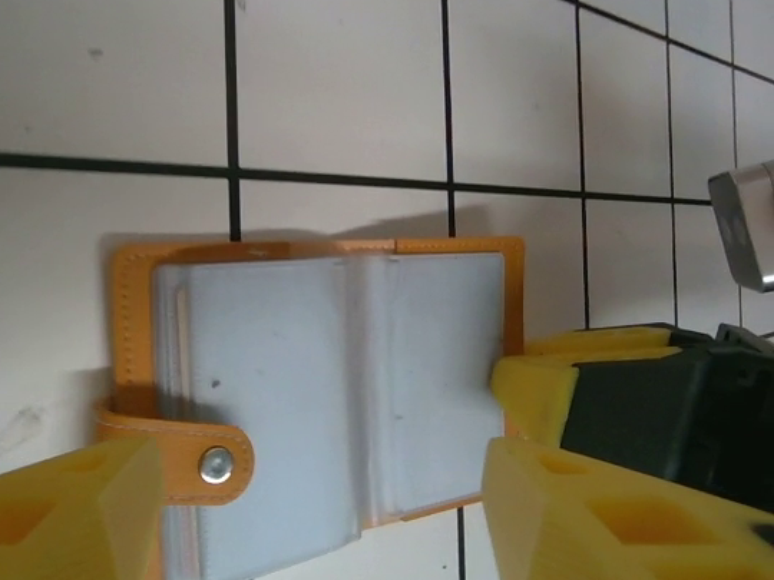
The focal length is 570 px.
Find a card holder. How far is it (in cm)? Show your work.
Pixel: (347, 353)
Edge pixels: (316, 242), (321, 553)
Apparent span = √((321 − 316)² + (553 − 242)²) = 311 px
True span ≈ 10.0 cm
Distance from the camera = focal length × true span / apparent span = 570 × 10.0 / 311 = 18.3 cm
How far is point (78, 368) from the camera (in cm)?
15.3
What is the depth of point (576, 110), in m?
0.290
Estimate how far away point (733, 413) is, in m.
0.170
